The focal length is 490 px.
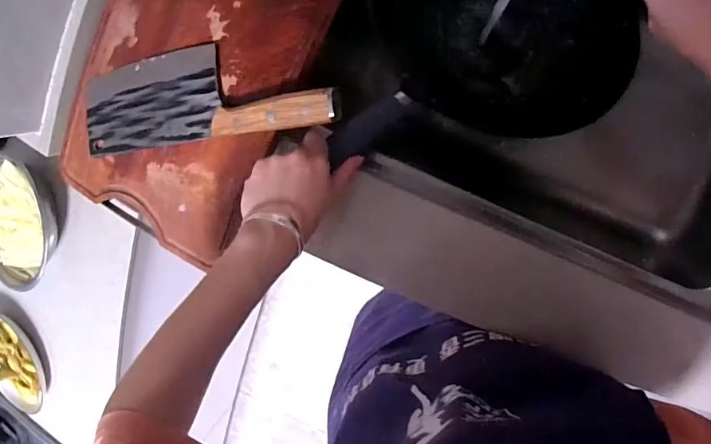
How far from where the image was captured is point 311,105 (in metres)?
0.42

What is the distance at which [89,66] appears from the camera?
50.0 centimetres

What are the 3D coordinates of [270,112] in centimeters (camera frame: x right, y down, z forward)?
(-7.9, -9.8, 43.4)

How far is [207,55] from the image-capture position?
0.45 metres

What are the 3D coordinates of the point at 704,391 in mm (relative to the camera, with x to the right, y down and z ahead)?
(387, 200, 428)

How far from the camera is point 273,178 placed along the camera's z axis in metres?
0.41

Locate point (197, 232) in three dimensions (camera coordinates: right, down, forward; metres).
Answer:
(-0.168, 0.012, 0.502)

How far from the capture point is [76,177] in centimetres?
53.5

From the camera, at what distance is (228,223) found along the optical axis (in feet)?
1.62

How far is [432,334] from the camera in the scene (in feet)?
1.67

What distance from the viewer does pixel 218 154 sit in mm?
478

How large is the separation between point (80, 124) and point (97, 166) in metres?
0.06

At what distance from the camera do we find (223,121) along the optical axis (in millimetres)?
452
